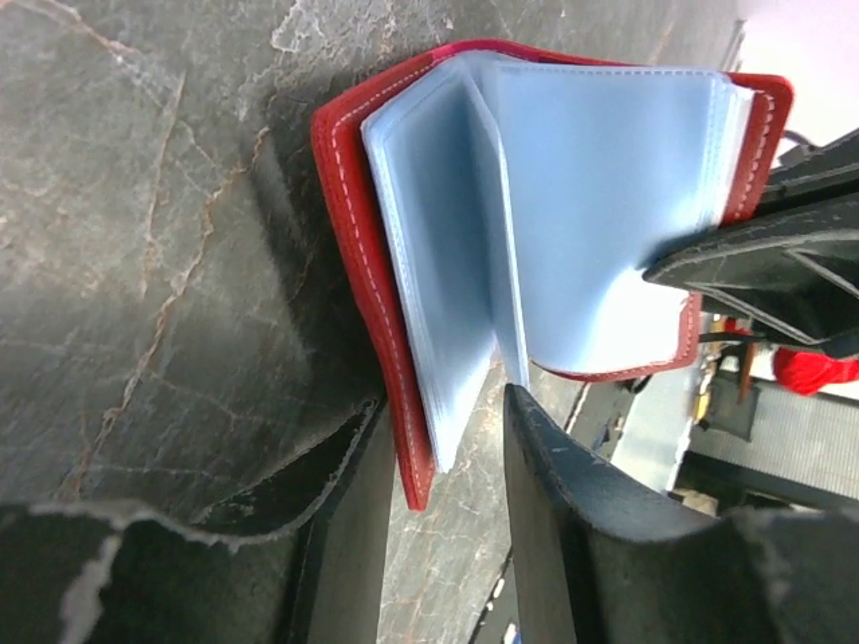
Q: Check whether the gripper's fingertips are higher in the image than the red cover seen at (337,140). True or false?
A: False.
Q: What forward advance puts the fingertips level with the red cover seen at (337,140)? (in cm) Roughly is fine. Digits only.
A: 1
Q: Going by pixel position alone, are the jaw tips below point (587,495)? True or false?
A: False.
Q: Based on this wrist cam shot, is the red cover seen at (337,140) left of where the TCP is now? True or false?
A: True.
